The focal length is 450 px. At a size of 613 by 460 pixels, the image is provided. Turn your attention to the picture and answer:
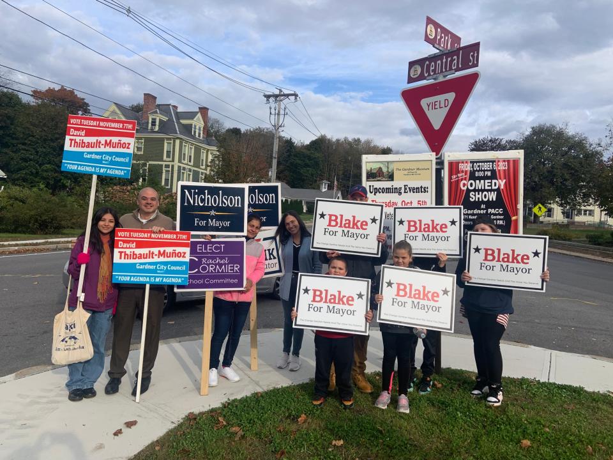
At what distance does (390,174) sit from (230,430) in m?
3.24

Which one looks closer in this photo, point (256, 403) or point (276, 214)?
point (256, 403)

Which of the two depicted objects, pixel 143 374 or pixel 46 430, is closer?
pixel 46 430

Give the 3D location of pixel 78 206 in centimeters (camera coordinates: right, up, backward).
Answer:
(-1330, 140, -2656)

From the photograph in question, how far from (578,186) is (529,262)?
5912cm

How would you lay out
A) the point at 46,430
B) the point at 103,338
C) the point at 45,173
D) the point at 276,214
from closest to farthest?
the point at 46,430 < the point at 103,338 < the point at 276,214 < the point at 45,173

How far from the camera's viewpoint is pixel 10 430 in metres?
3.76

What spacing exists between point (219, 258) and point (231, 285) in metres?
0.34

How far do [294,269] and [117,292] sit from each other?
192cm

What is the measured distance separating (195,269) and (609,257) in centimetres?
3011

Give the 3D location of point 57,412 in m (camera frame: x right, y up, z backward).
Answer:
(-2.25, -1.64, -4.10)

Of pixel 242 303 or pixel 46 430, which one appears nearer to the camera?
pixel 46 430

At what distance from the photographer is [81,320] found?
4.21m

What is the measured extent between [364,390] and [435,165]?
8.60 feet

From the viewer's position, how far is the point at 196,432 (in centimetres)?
377

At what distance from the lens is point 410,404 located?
4.41 meters

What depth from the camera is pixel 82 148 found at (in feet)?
15.1

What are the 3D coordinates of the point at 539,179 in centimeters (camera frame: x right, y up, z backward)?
(2863, 623, -5575)

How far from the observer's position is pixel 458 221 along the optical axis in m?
4.71

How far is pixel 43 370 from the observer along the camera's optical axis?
507cm

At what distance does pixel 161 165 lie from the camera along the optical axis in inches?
1993

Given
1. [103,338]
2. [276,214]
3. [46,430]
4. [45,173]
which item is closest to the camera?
[46,430]

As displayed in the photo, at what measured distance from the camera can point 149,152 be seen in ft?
168
